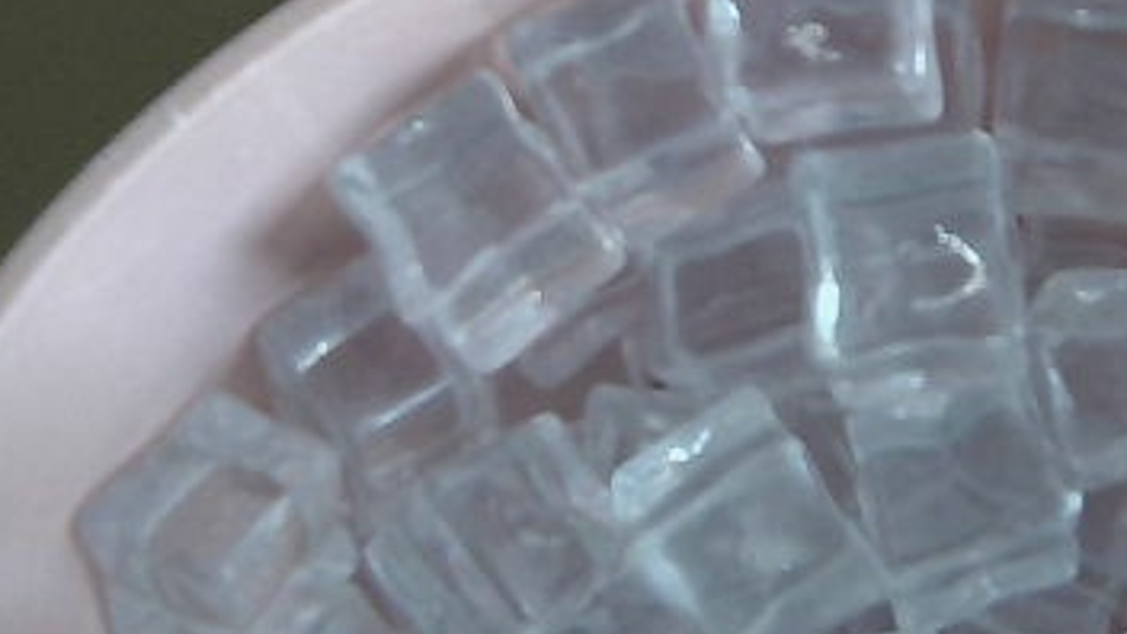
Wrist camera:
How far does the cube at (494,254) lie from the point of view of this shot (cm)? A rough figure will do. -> 16
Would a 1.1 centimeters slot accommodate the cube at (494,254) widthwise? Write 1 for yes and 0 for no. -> 0
